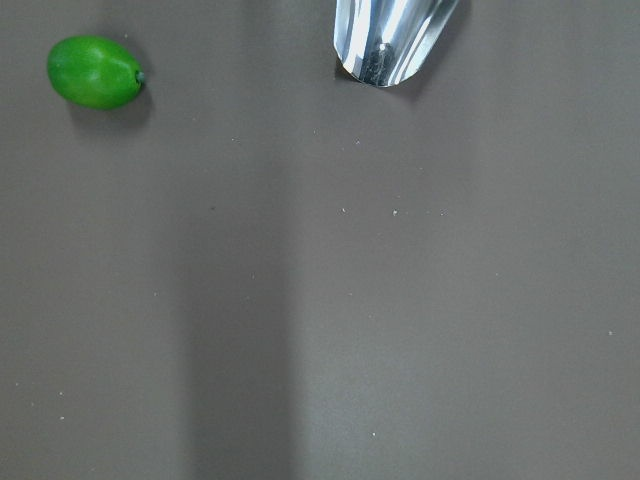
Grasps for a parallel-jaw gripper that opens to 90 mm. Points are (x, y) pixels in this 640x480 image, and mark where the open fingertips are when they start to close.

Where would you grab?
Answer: [[94, 124], [117, 33]]

